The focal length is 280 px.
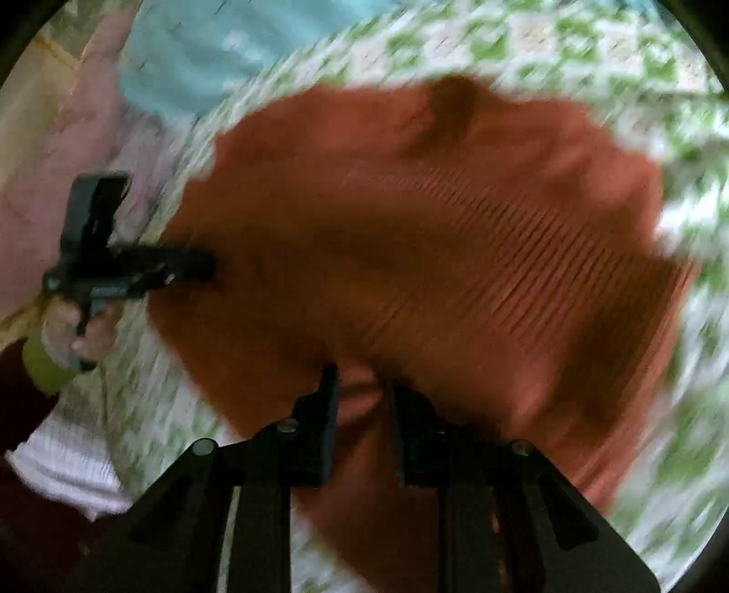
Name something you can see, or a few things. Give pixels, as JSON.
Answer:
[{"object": "pale blue quilt", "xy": [191, 50]}]

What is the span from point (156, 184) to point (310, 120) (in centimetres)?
48.7

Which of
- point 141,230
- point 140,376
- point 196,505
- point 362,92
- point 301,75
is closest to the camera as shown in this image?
point 196,505

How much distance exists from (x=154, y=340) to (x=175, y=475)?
331 millimetres

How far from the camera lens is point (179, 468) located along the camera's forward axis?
0.054 m

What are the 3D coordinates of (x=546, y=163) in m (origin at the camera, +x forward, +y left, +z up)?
(0.105, -0.092, 0.068)

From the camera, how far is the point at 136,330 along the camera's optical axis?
0.341 metres

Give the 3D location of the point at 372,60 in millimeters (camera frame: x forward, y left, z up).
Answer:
(208, -11, 246)

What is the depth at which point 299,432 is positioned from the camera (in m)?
0.077

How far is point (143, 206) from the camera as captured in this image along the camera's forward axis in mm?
466

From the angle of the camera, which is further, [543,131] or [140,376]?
[140,376]

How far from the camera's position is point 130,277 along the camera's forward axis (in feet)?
0.515

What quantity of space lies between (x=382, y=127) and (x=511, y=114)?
0.101 meters

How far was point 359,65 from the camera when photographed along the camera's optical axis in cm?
21.7

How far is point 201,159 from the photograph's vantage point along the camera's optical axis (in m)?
0.407

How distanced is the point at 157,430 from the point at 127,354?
0.197 metres

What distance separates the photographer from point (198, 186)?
10.98 inches

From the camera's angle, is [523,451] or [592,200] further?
[592,200]
